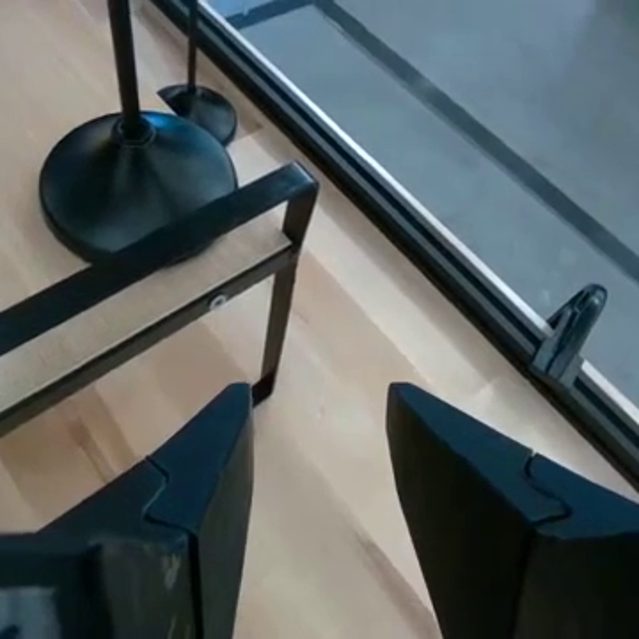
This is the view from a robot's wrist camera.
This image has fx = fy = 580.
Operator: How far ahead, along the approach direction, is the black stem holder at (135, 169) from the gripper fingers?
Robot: 9.9 cm
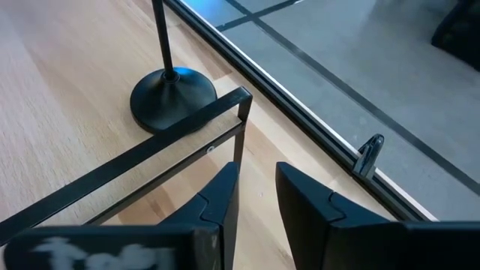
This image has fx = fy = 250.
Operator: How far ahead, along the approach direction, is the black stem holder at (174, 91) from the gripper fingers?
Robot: 8.6 cm
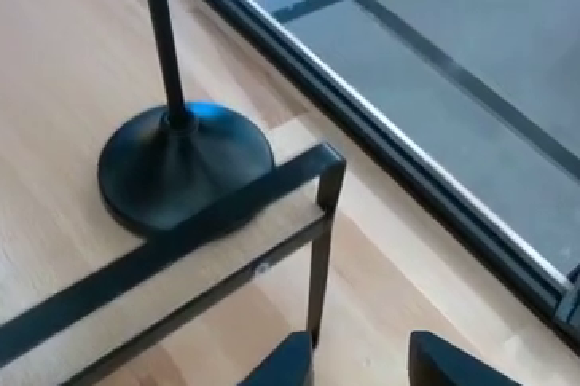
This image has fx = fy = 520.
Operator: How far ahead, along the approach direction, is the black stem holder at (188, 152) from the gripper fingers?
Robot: 9.8 cm
